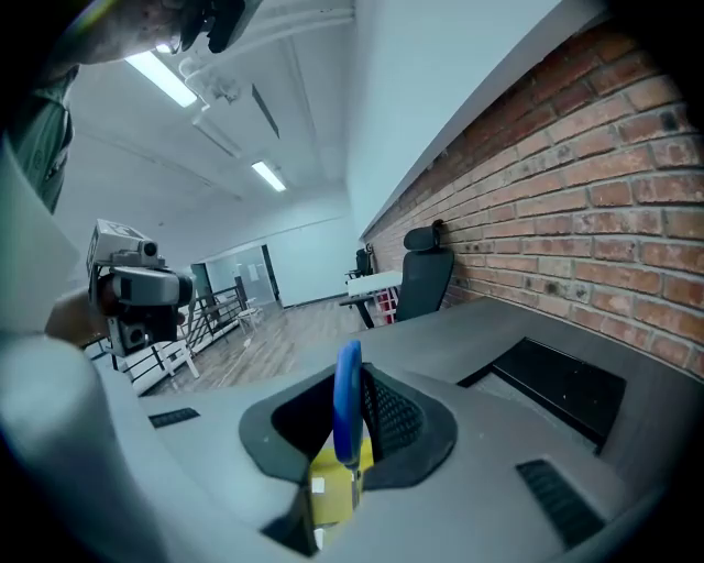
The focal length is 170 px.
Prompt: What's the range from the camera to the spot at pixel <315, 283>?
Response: approx. 4.24 m

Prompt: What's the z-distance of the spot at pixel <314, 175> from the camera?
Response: approx. 3.42 m

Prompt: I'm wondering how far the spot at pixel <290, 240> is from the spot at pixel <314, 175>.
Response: approx. 1.68 m

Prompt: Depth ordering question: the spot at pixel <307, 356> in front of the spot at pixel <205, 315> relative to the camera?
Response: yes

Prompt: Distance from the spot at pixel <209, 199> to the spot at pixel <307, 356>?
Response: approx. 4.85 m

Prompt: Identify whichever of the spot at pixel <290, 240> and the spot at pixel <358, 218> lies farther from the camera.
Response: the spot at pixel <290, 240>

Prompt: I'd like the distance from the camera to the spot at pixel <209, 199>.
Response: approx. 3.08 m

